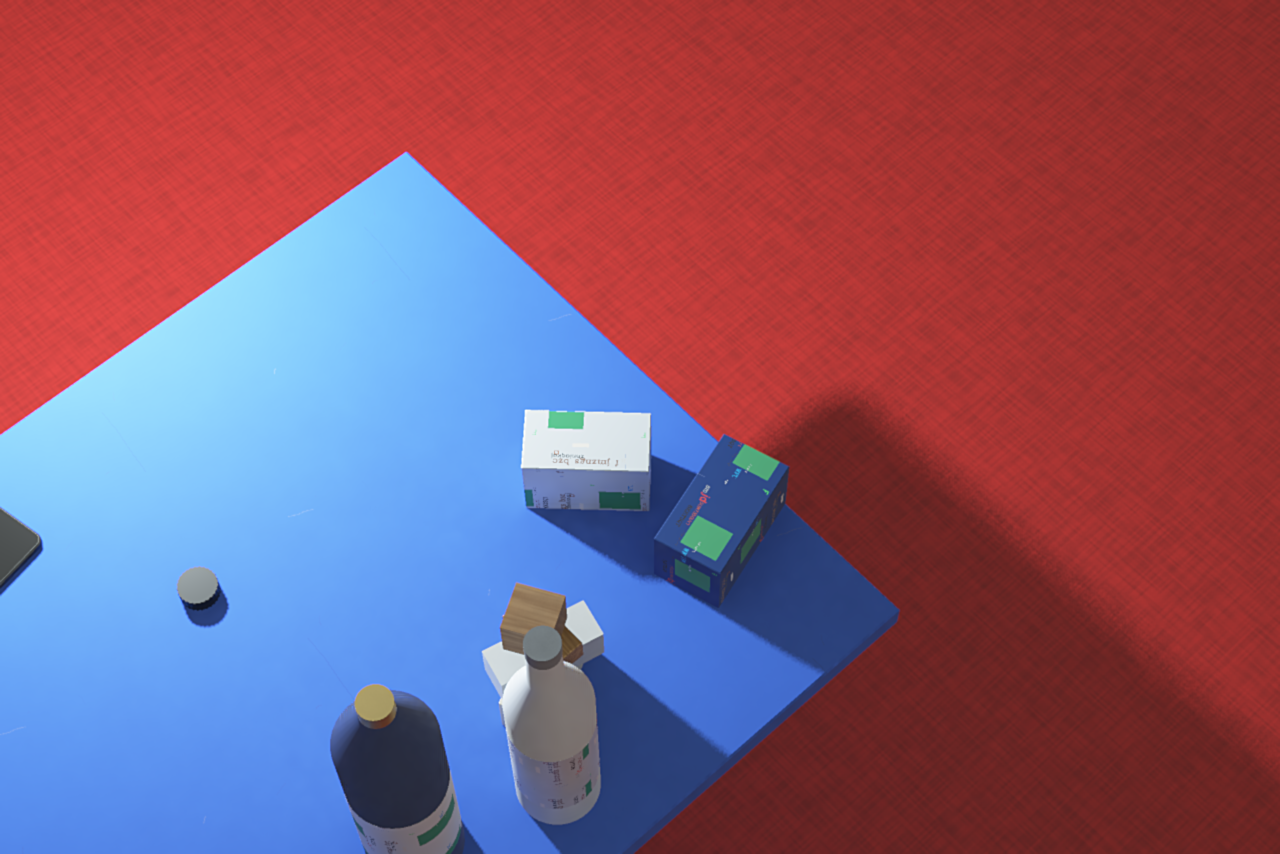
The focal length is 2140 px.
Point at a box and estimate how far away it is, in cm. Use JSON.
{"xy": [720, 520], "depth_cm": 195.5}
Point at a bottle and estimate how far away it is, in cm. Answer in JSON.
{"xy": [552, 732], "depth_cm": 171.8}
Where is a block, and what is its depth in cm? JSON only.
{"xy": [531, 614], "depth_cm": 181.3}
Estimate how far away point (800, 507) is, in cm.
274.2
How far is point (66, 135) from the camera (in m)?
3.054
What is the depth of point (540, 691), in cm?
168.8
